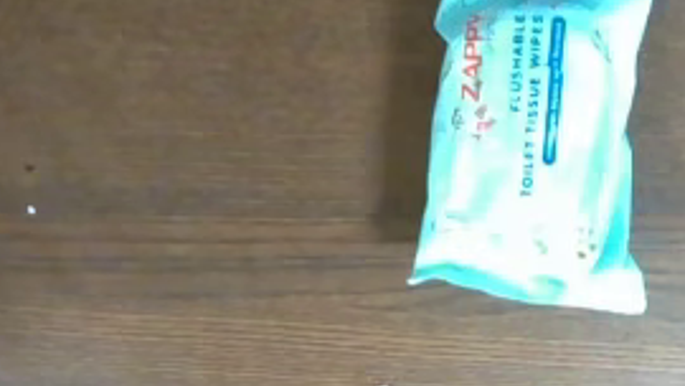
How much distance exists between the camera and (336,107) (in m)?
0.317

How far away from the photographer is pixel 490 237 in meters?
0.287

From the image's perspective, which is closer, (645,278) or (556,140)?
(556,140)

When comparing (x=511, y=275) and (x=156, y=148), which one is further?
(x=156, y=148)

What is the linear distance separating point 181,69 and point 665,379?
8.84 inches

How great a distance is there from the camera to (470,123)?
0.283 meters

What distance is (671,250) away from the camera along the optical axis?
32.2 centimetres

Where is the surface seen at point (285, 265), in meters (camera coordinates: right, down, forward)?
(-0.022, 0.027, 0.325)

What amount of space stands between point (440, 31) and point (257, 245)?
108 mm

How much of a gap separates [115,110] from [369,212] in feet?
0.345

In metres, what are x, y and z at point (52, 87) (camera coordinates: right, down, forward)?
(-0.111, -0.041, 0.318)

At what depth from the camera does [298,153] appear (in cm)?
31.9

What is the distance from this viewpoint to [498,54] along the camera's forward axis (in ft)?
0.911

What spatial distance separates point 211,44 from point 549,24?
0.127 m

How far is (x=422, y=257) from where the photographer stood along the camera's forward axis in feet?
0.982

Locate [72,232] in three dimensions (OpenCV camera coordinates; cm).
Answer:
(-10.4, 1.5, 32.5)

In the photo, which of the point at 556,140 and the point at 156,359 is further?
the point at 156,359

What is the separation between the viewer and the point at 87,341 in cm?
33.0

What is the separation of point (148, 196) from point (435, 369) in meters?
0.130

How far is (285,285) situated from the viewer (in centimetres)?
32.6

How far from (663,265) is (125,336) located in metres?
0.211
